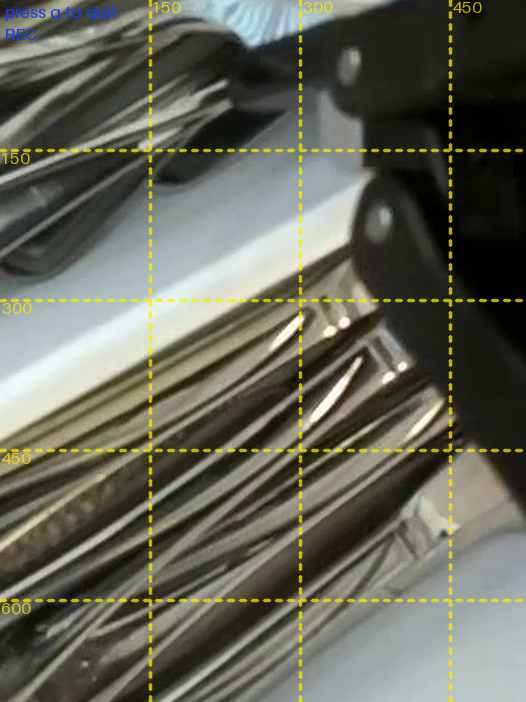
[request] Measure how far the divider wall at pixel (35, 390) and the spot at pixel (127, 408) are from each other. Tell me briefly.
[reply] Around 0.025 m.
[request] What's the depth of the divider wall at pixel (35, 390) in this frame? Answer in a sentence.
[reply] The divider wall at pixel (35, 390) sits about 0.169 m away.
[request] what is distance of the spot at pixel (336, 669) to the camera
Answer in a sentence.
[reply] It's roughly 0.216 m from the lens.
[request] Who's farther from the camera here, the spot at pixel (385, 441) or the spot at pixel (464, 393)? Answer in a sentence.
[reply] I'd go with the spot at pixel (385, 441).
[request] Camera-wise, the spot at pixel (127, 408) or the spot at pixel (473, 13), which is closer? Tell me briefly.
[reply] The spot at pixel (473, 13), it seems.
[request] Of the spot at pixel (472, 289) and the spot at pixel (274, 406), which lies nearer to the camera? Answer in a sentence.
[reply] The spot at pixel (472, 289) is closer to the camera.
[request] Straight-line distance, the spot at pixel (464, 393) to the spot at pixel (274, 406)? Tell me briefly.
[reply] About 0.094 m apart.
